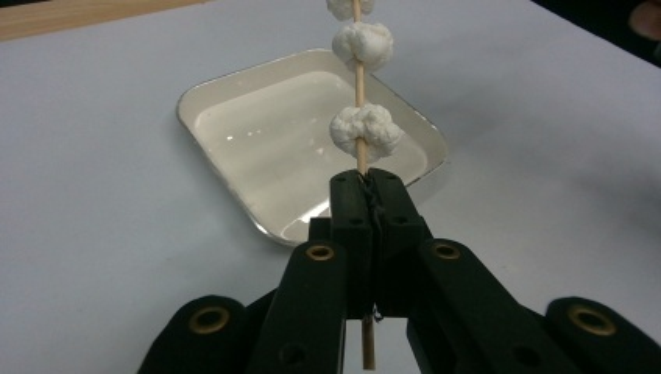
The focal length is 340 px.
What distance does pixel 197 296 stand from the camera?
6.85 inches

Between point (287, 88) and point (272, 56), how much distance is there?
0.157 feet

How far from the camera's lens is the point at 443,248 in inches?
2.94

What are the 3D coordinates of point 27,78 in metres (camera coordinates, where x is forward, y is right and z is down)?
(0.249, -0.225, -0.081)

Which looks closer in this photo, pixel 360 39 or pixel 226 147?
pixel 360 39

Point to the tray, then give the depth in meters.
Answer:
[234, 100], 0.261 meters

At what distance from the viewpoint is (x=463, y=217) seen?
8.94 inches

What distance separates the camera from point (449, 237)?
0.22 meters

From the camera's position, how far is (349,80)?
290mm

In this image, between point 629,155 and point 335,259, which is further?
point 629,155

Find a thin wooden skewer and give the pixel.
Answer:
(359,86)

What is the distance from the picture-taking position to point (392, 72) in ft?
1.03

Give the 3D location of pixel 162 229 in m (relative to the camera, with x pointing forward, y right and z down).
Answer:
(0.193, -0.096, 0.024)

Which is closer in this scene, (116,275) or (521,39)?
(116,275)

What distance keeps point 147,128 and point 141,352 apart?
0.15 meters

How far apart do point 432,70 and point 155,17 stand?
0.27m

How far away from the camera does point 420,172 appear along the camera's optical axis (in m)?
0.24

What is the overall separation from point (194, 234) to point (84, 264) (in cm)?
5.5

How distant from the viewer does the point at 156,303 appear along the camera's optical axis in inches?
6.67
